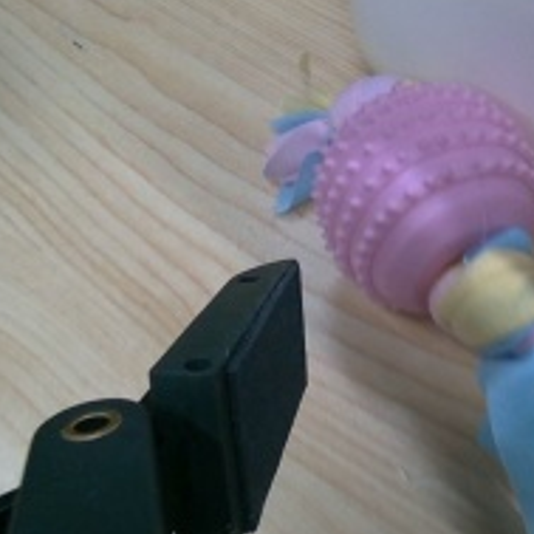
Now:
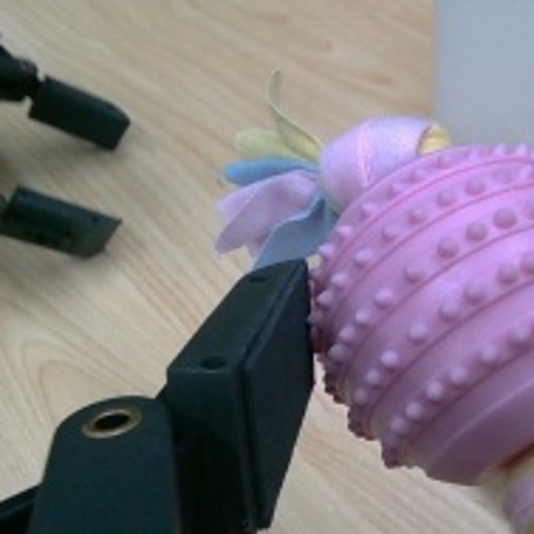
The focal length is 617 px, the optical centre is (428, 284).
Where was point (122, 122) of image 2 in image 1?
out of view
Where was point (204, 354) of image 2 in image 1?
on the gripper
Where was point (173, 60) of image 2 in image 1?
out of view
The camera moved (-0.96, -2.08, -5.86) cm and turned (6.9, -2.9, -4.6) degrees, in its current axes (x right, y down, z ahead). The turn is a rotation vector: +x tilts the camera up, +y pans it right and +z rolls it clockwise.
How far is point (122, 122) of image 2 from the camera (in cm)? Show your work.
In image 1: out of view, so can't triangulate
Estimated depth ~ 30.0 cm
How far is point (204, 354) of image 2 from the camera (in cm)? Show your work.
In image 1: it moves with the camera, so can't triangulate
Estimated depth ~ 7.2 cm
